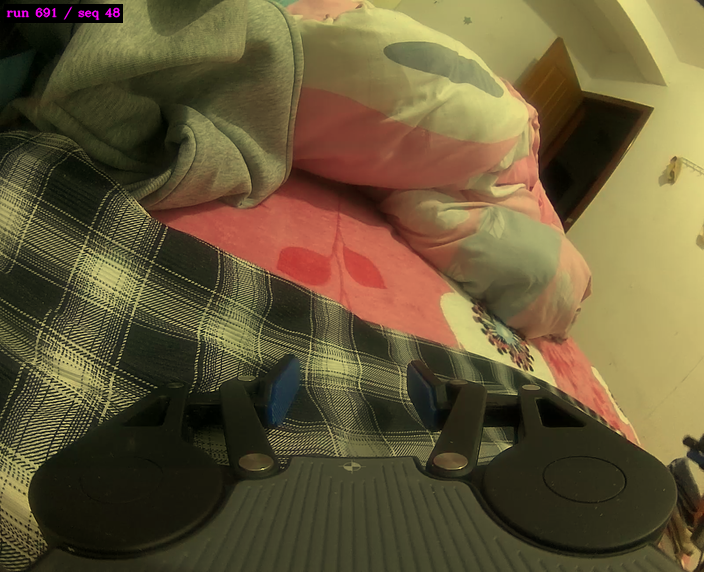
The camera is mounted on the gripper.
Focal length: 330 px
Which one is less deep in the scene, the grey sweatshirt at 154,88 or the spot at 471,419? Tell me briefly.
The spot at 471,419 sits closer.
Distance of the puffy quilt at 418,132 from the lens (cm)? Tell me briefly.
About 29.3 centimeters from the camera.
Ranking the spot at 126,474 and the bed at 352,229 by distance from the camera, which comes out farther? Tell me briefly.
I think the bed at 352,229.
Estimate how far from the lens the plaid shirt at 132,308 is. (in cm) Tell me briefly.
About 11.0 centimeters.
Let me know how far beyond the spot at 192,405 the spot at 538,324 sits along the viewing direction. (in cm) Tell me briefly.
The spot at 538,324 is 32.5 centimeters farther back.
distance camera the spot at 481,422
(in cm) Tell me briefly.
The camera is 7.6 centimeters from the spot at 481,422.
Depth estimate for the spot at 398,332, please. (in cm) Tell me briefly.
24.5 centimeters, roughly.
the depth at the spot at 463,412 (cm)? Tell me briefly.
The spot at 463,412 sits about 8.0 centimeters away.
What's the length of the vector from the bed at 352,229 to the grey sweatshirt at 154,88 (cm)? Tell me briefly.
~23.0 centimeters
